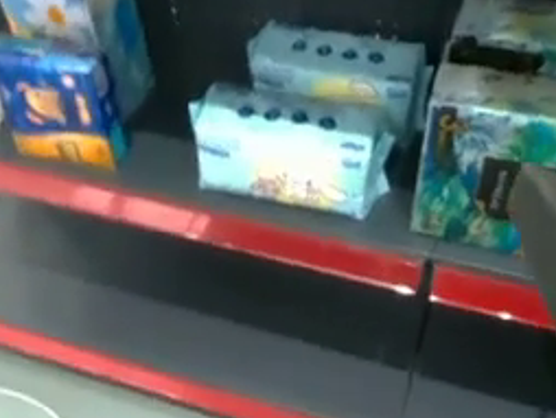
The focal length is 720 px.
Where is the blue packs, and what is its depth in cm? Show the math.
Pixel: (300, 141)
Opposite edges: (194, 133), (383, 169)
Size in the image = √((383 − 194)² + (169 − 133)²) = 192 px
Actual size ≈ 20.8 cm
Distance from the camera = focal length × actual size / size in the image = 720 × 20.8 / 192 = 78.0 cm
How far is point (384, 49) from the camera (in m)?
0.831
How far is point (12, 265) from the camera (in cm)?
128.6
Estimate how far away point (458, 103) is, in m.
0.632
